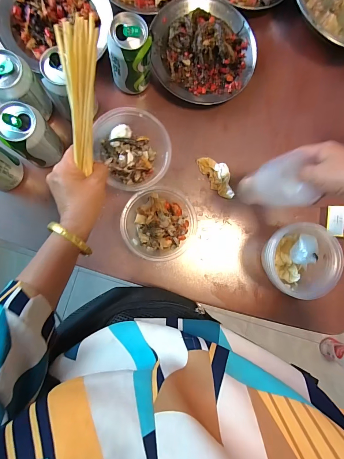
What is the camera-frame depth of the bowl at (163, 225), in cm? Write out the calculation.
Opposite edges: (119, 224), (197, 224)
Actual size parallel to the image plane ≈ 13.2 cm
Size in pixels = 197 − 119 = 78 px
Focal length ≈ 270 px
Depth = focal length × actual size ÷ size in pixels = 270 × 13.2 ÷ 78 = 45.7 cm
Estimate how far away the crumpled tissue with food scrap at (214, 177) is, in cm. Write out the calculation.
Opposite edges: (206, 157), (232, 198)
Actual size parallel to the image plane ≈ 8.8 cm
Size in pixels = √((232 − 206)² + (198 − 157)²) = 49 px
Depth = focal length × actual size ÷ size in pixels = 270 × 8.8 ÷ 49 = 48.5 cm
